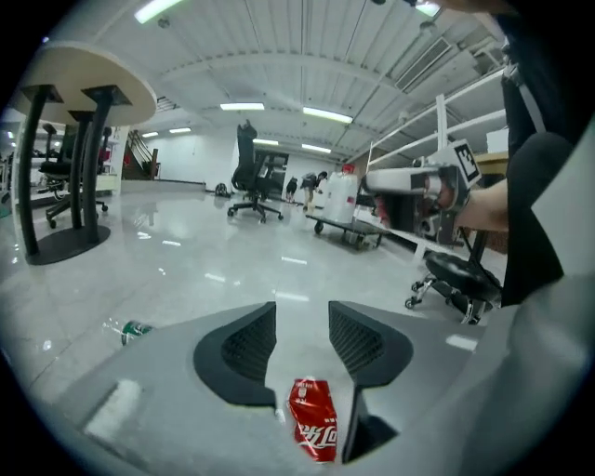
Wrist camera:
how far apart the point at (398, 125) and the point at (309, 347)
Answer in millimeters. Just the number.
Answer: 4315
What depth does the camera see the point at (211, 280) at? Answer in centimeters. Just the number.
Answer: 41.2
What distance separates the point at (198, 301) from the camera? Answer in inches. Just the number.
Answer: 12.2
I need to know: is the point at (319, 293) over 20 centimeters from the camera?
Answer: yes
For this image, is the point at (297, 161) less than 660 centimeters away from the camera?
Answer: yes
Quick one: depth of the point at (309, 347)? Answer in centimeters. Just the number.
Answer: 26.4
